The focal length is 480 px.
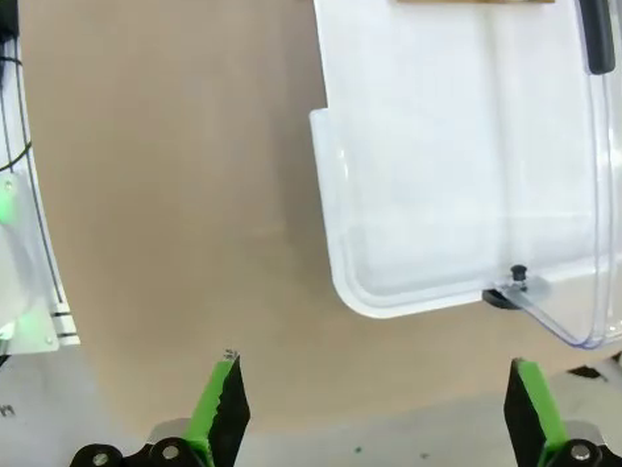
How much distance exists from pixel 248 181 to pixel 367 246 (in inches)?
4.51

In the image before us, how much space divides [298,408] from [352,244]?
177mm

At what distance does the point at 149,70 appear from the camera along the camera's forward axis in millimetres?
374

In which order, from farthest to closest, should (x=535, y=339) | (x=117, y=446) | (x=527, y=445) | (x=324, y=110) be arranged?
(x=117, y=446) → (x=535, y=339) → (x=324, y=110) → (x=527, y=445)

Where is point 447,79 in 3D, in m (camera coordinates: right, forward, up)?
(0.113, 0.377, 0.130)

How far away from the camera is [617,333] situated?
0.25 metres

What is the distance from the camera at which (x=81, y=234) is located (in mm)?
404

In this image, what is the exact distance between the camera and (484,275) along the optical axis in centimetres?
41.2

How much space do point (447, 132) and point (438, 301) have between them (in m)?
0.15

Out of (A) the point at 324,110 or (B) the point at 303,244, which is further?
(B) the point at 303,244

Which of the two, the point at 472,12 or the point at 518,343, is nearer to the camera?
the point at 472,12

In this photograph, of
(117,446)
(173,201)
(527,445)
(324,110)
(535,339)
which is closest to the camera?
(527,445)

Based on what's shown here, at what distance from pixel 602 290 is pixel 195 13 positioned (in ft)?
1.20

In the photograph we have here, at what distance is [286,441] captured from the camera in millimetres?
1491

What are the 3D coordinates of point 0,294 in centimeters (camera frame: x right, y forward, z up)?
(-37.9, 49.3, -7.2)

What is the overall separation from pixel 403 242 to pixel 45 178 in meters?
0.33

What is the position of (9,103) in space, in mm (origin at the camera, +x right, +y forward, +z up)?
(-387, 511, 164)

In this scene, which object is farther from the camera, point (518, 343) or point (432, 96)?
point (518, 343)

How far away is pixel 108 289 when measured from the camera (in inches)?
16.42

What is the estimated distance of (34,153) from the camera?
38.5cm

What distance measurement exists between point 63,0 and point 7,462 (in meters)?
1.90

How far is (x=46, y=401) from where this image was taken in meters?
1.44

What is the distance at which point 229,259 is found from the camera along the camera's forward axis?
0.41 m
